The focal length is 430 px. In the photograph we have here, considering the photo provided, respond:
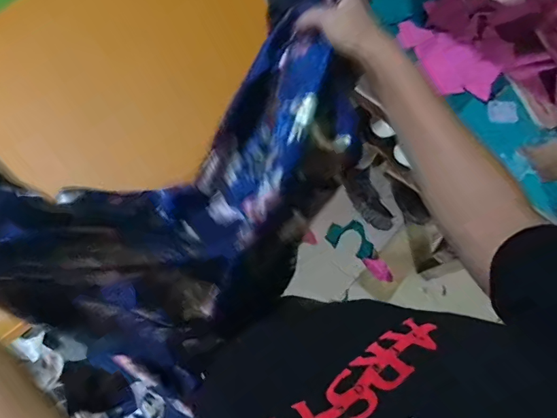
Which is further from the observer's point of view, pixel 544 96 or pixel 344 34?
pixel 544 96

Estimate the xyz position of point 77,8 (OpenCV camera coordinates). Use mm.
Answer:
(-368, -366, 759)

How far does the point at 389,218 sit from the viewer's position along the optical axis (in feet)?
4.505

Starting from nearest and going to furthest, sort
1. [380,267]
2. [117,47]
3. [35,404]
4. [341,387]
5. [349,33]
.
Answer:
1. [341,387]
2. [35,404]
3. [349,33]
4. [117,47]
5. [380,267]

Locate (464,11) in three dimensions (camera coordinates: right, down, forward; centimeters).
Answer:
(33.6, -36.4, 89.2)

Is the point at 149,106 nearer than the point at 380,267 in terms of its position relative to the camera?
Yes

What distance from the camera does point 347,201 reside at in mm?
1430

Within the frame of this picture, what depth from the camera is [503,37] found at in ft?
2.982

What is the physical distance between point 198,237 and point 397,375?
378 millimetres

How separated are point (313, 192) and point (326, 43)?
0.521 feet

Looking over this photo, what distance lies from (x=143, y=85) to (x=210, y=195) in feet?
1.332

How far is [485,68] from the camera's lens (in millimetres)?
878

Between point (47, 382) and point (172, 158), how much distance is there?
54.6cm

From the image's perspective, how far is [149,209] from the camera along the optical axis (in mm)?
572

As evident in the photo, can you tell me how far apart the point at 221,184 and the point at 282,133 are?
6.05 inches

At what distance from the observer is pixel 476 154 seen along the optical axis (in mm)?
447

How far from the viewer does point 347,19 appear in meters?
0.466

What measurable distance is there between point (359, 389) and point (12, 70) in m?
0.814

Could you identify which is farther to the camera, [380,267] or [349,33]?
[380,267]

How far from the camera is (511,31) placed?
2.964ft

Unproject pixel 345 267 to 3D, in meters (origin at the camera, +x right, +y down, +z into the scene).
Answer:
(0.204, 0.192, 1.425)

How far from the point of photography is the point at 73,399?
3.202ft

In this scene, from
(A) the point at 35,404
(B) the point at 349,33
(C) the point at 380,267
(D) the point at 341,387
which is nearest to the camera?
(D) the point at 341,387
